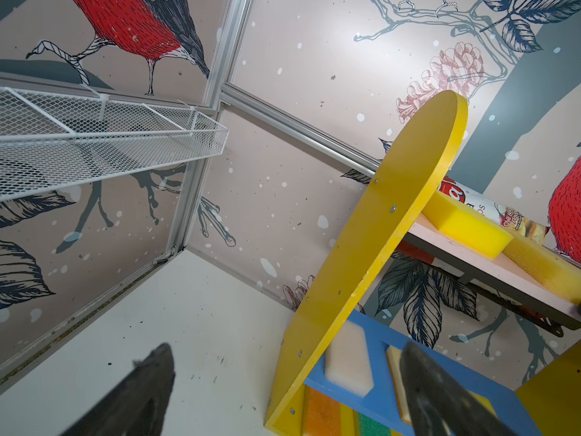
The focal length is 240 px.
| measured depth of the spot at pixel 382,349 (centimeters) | 48.9 |
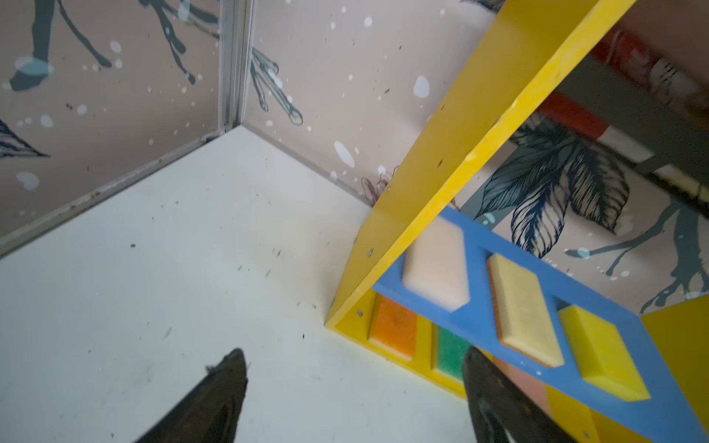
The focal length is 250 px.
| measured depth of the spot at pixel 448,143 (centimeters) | 20.9 |
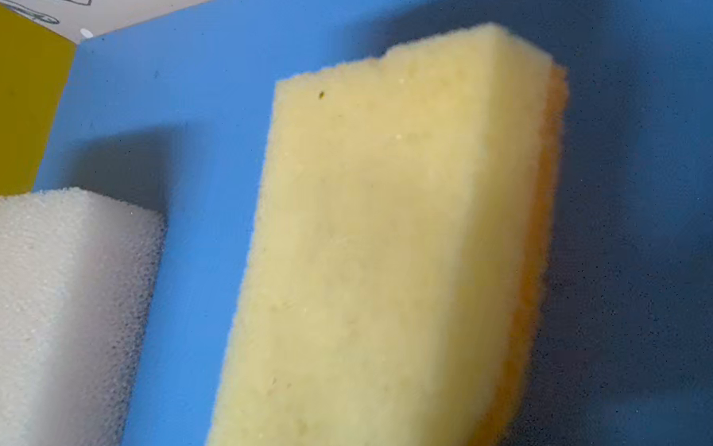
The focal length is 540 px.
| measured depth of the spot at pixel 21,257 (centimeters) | 17.4 |
